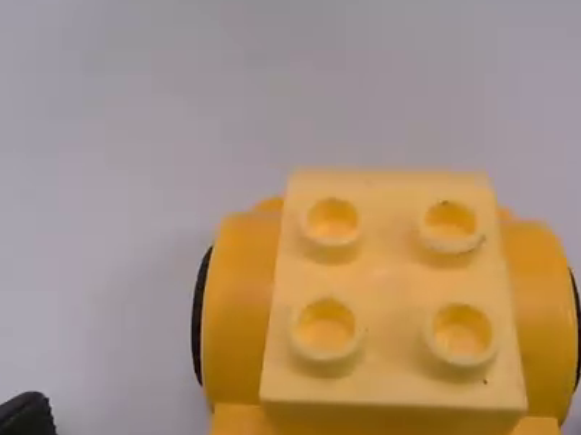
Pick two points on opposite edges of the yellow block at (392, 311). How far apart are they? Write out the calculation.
Physical size ≈ 3.3 cm
Edges: (271, 308), (511, 315)
Size in the image = √((511 − 271)² + (315 − 308)²) = 240 px
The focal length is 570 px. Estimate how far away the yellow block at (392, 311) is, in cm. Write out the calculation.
Distance = focal length × physical size / size in the image = 570 × 3.3 / 240 = 7.8 cm
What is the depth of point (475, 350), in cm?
7.4
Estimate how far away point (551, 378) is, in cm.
8.4
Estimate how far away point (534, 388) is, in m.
0.084
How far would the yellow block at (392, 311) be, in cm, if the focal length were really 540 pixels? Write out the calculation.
Distance = focal length × physical size / size in the image = 540 × 3.3 / 240 = 7.4 cm
